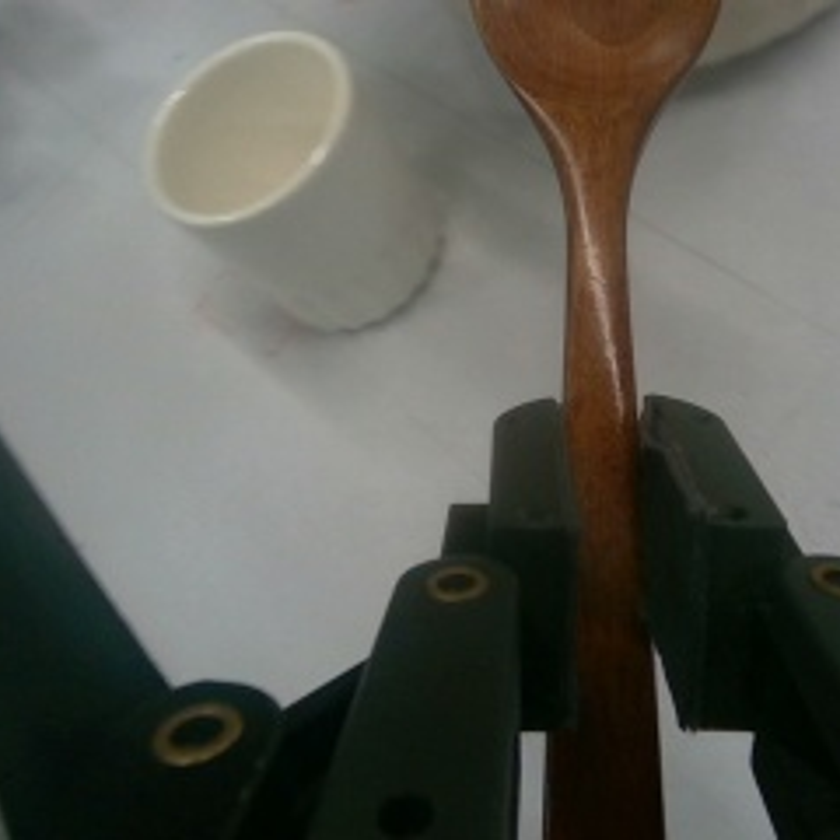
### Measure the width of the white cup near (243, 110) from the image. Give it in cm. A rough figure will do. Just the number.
6

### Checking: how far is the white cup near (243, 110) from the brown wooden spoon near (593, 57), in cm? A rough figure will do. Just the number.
15

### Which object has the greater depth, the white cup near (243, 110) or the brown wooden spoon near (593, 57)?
white cup

